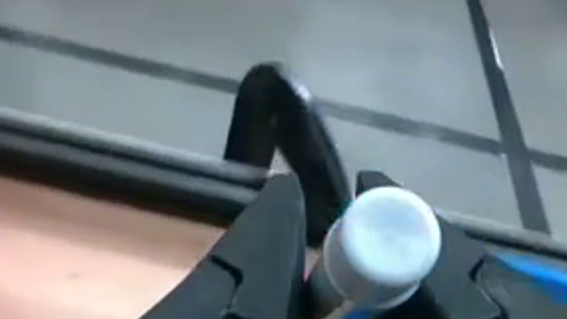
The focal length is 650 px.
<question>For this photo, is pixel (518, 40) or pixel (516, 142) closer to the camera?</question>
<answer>pixel (516, 142)</answer>
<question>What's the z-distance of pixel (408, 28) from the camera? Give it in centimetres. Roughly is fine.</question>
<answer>228</answer>
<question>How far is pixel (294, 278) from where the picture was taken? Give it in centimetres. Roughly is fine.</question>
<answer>7</answer>
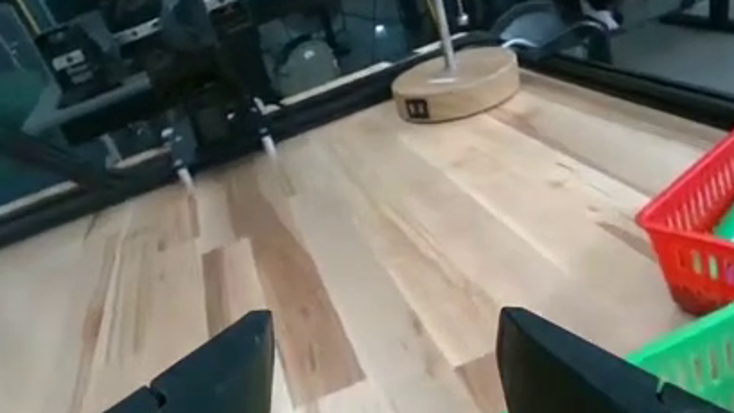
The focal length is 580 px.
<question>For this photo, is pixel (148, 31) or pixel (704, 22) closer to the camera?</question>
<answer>pixel (148, 31)</answer>
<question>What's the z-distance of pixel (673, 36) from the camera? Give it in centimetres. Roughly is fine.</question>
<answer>310</answer>
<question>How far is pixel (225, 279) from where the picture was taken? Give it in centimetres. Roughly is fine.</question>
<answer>46</answer>
